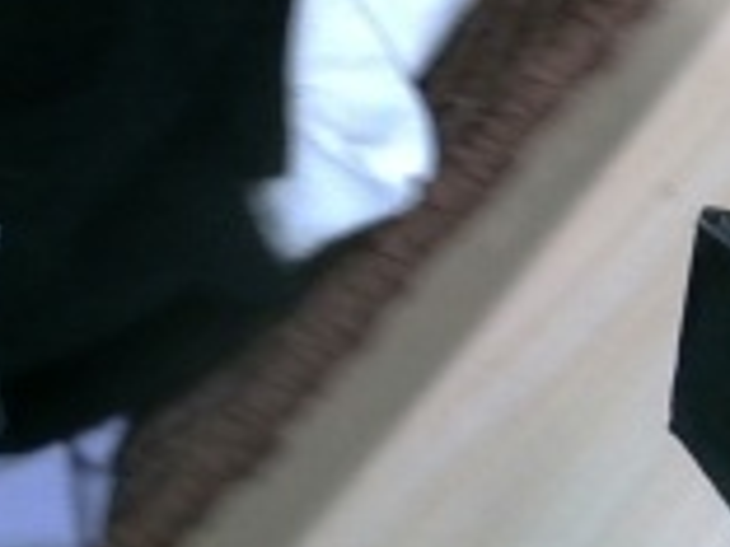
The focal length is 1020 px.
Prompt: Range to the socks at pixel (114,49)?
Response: 22.8 centimetres

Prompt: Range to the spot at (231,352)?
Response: 23.2 centimetres

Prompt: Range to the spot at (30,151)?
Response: 22.5 centimetres

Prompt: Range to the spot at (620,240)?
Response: 28.7 centimetres

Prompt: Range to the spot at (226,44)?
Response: 23.4 centimetres

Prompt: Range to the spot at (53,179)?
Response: 22.5 centimetres

